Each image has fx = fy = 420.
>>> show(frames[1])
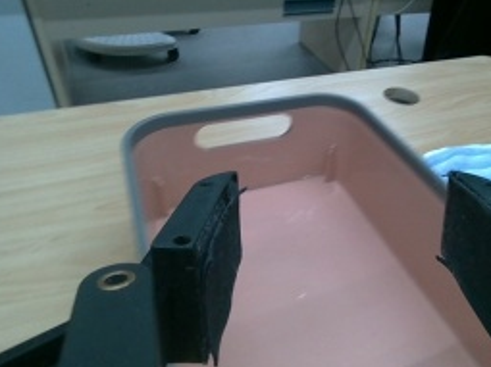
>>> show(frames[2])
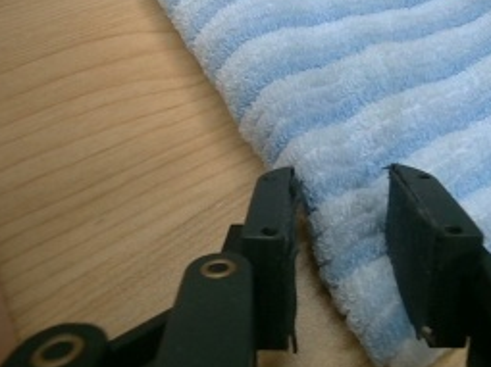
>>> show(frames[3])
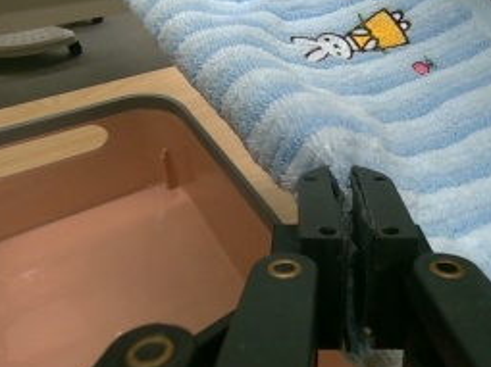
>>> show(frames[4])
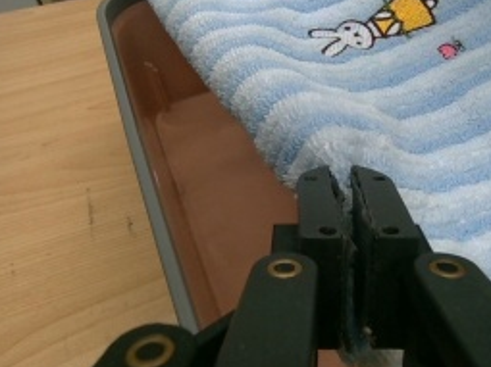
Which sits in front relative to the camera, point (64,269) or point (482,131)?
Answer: point (482,131)
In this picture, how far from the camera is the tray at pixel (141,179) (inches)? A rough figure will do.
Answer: 6
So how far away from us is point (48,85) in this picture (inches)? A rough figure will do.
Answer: 14
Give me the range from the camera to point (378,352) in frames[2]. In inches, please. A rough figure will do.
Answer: 3
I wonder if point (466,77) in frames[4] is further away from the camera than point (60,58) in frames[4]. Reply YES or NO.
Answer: NO
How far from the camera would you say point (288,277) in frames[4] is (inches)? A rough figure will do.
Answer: 3
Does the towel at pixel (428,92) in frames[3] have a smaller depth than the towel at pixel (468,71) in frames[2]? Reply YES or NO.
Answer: NO
